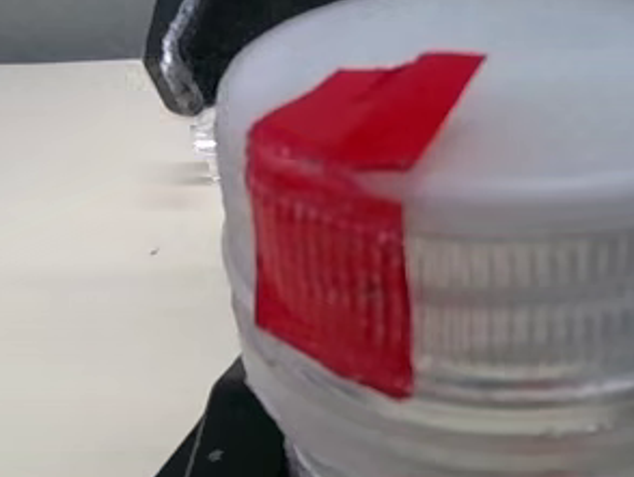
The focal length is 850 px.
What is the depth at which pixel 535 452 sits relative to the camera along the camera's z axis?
0.052m

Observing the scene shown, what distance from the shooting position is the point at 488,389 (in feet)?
0.167

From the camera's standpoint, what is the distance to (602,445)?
0.052 metres

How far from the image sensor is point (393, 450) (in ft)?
0.179

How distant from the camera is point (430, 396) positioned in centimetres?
5.2

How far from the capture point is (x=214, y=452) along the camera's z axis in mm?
68

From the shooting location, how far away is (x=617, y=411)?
5.1cm
